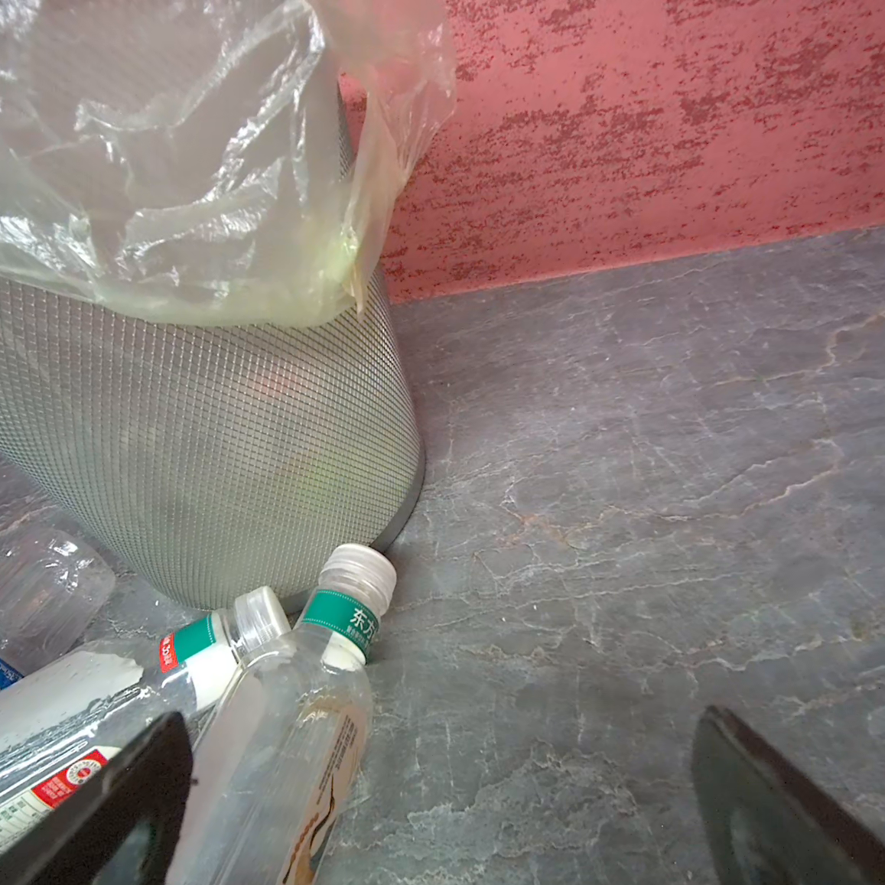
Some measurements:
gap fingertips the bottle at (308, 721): 7.6 inches
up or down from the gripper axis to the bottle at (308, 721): down
